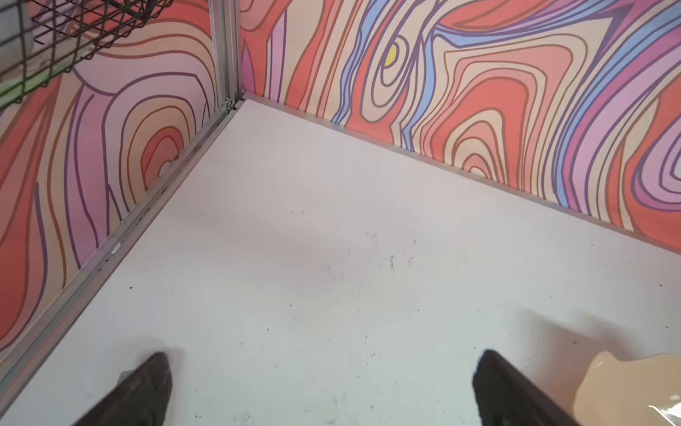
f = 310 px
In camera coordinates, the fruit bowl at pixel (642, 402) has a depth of 36.6 centimeters.
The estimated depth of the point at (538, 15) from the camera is 41.4 centimeters.
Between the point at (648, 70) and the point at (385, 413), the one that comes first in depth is the point at (385, 413).
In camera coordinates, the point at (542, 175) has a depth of 56.8 centimeters.
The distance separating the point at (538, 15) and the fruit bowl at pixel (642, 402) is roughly 43.9 centimeters.
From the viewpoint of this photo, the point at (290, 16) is 47.5 centimeters away.
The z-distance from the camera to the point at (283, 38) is 50.0 centimeters.
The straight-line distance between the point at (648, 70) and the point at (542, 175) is 18.7 centimeters.
